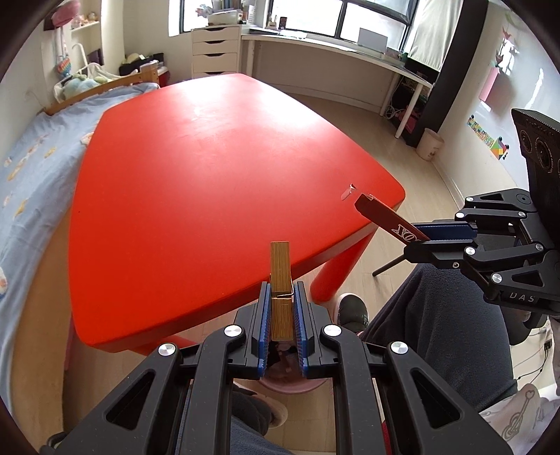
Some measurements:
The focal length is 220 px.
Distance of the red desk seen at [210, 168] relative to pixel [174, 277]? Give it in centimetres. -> It comes to 17.0 cm.
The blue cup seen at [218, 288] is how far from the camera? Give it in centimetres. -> I can't find the blue cup in this picture.
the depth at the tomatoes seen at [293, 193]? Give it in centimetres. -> I can't tell, because I don't see any tomatoes.
